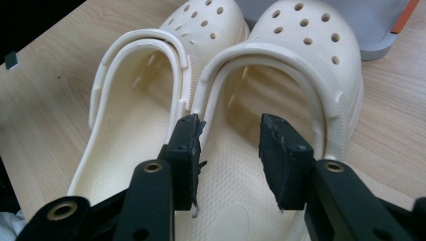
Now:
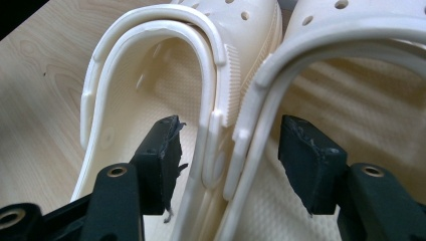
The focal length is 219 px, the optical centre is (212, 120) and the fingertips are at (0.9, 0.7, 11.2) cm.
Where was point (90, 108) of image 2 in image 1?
[97, 99]
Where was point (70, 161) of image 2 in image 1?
[77, 146]
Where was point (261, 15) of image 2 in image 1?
[226, 35]
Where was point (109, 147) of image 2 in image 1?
[109, 129]
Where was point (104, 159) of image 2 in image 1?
[105, 139]
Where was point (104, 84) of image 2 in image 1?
[109, 82]
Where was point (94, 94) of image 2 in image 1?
[101, 89]
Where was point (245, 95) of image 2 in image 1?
[196, 87]
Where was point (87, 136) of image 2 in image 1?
[94, 119]
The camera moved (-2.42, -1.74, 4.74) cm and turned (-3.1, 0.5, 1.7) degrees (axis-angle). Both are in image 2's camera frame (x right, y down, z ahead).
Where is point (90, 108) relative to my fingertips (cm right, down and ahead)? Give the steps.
In image 1: (97, 99)
Lens distortion: small
With the camera's turn undone = (97, 99) rotated by (3.1, -0.5, -1.7) degrees = (93, 90)
Disparity in y = 90 − 108 = -18 px
Pixels from centre = 90 − 120 = -30 px
Depth = (focal length × move down − pixels from centre × move ahead) / disparity = (219 × (-1.74) − (-30) × 4.74) / (-18) = (-381.06 − (-142.2)) / (-18) = -238.86 / (-18) = 13.3 cm
Right of the camera = (x − centre x) × depth / focal length = (90 − 212) × 13.3 / 219 = -7.4 cm
Down from the camera = (y − centre y) × depth / focal length = (108 − 120) × 13.3 / 219 = -0.7 cm
Offset = (right, down, depth) − fingertips = (-7.4, -0.7, 13.3) − (0.9, 0.7, 11.2) = (-8.3, -1.4, 2.1) cm
Would the fingertips close on that exact spot? no
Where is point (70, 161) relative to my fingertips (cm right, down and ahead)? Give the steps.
In image 1: (77, 146)
Lens distortion: small
With the camera's turn undone = (77, 146) rotated by (3.1, -0.5, -1.7) degrees = (76, 138)
Disparity in y = 138 − 161 = -23 px
Pixels from centre = 138 − 120 = 18 px
Depth = (focal length × move down − pixels from centre × move ahead) / disparity = (219 × (-1.74) − 18 × 4.74) / (-23) = (-381.06 − 85.32) / (-23) = -466.38 / (-23) = 20.3 cm
Right of the camera = (x − centre x) × depth / focal length = (70 − 212) × 20.3 / 219 = -13.2 cm
Down from the camera = (y − centre y) × depth / focal length = (161 − 120) × 20.3 / 219 = 3.8 cm
Offset = (right, down, depth) − fingertips = (-13.2, 3.8, 20.3) − (0.9, 0.7, 11.2) = (-14.1, 3.1, 9.1) cm
Would the fingertips close on that exact spot? no
